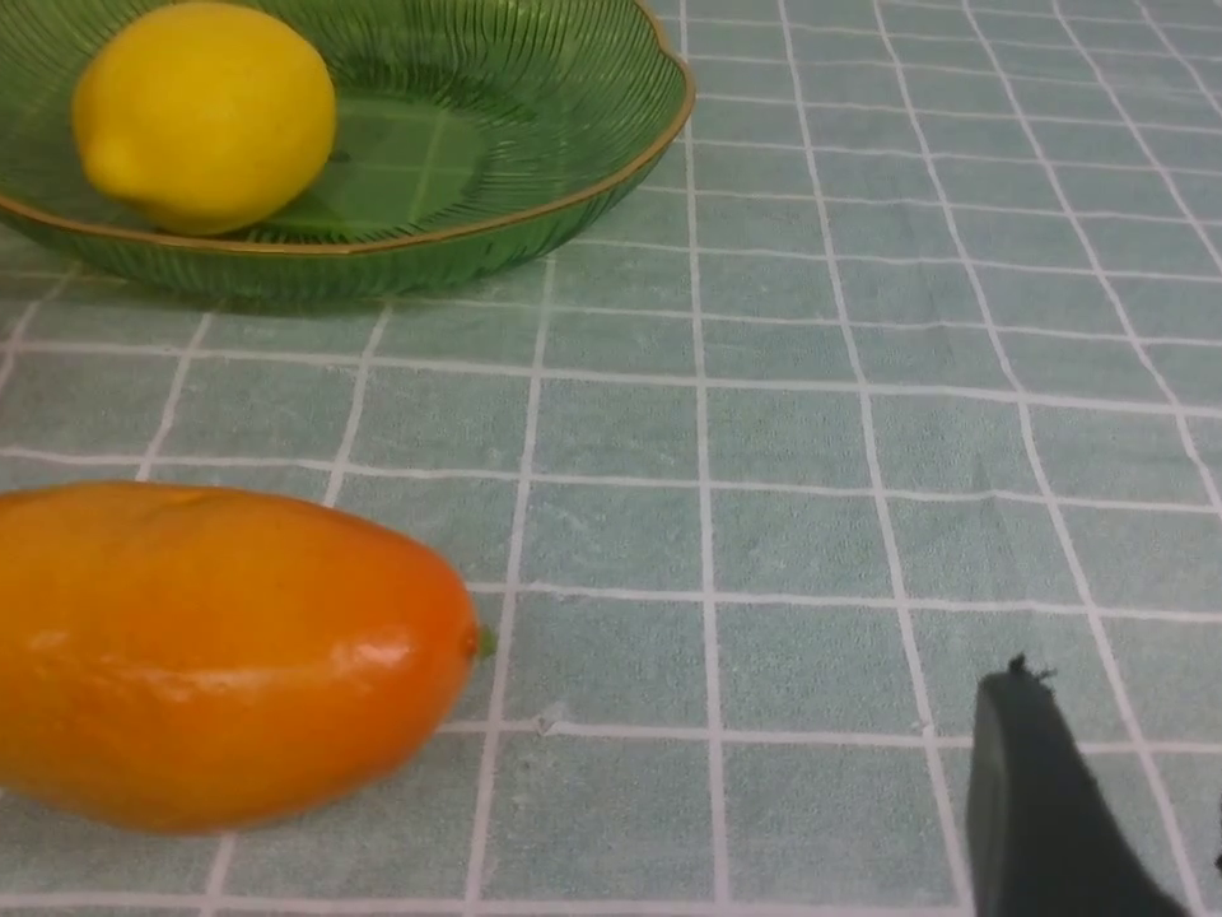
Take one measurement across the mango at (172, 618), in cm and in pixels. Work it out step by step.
True size ≈ 6.4 cm
Edges: (172, 485), (172, 832)
Size in the image = 832 − 485 = 347 px
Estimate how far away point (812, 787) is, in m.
0.24
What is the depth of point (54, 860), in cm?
21.7
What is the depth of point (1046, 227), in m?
0.42
